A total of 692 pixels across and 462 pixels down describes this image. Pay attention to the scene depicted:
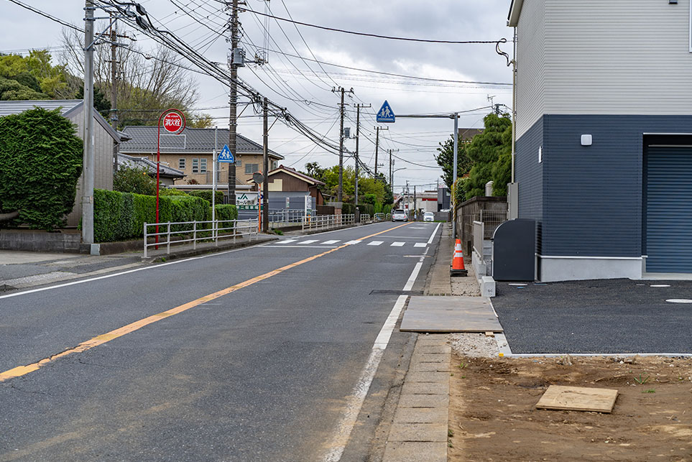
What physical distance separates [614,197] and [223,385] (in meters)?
10.6

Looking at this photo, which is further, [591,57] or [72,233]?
[72,233]

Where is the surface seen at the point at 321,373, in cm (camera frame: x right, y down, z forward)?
(-24, 139, 688)

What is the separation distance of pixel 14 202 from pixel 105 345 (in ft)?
47.5

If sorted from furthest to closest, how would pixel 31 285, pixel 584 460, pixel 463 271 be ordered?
pixel 463 271 → pixel 31 285 → pixel 584 460

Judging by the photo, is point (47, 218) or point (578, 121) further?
point (47, 218)

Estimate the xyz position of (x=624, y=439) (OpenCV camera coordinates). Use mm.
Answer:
(1894, 1416, 4825)

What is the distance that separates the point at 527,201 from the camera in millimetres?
17429

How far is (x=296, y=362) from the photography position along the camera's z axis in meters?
7.33

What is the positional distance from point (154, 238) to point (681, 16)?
17.4 m

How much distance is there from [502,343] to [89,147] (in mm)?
15754

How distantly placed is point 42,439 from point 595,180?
12264 mm

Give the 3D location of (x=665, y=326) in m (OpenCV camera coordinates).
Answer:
(4.02, 1.21, 8.96)

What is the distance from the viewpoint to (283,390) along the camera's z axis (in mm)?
6249

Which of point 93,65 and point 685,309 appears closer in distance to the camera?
point 685,309

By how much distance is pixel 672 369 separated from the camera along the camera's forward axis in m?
6.69

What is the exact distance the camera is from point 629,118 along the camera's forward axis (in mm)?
14422

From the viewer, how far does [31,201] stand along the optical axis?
67.0ft

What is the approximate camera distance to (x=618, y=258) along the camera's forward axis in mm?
14456

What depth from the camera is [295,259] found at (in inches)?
835

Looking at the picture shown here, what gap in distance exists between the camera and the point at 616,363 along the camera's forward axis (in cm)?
706

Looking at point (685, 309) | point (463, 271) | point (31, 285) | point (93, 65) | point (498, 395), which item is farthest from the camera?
point (93, 65)

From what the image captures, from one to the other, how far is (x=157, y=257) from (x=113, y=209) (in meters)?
2.64
